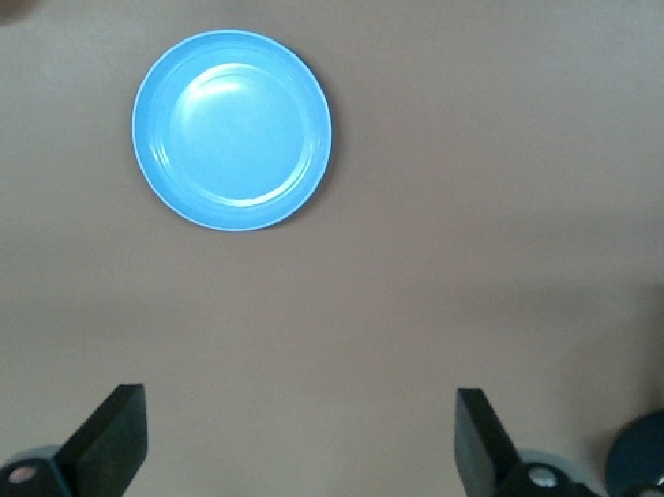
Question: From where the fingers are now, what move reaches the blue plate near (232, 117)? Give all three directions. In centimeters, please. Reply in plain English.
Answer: 9.6 cm left, 10.9 cm up and 39.4 cm forward to reach the blue plate.

